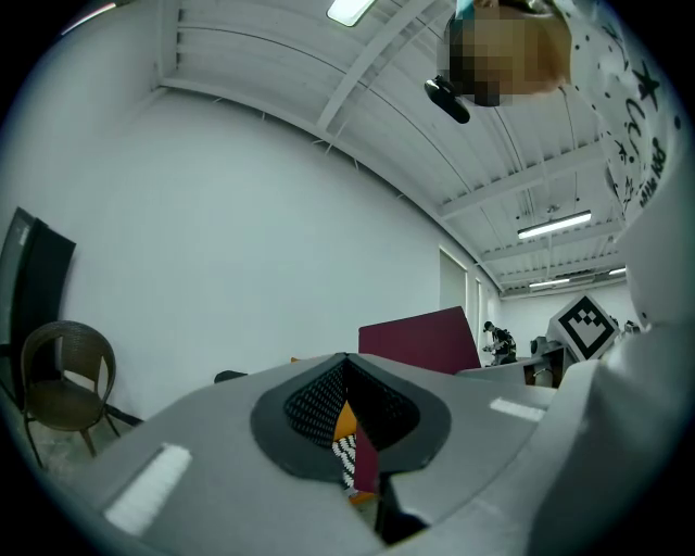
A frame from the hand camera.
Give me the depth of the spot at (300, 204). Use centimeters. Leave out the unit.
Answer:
117.9
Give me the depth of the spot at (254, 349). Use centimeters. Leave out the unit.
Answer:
86.5
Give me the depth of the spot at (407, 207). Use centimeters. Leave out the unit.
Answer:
193.0
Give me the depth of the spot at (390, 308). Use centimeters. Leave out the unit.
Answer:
148.1
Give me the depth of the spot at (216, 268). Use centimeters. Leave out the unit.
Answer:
82.4
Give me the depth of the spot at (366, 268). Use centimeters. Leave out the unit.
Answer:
140.7
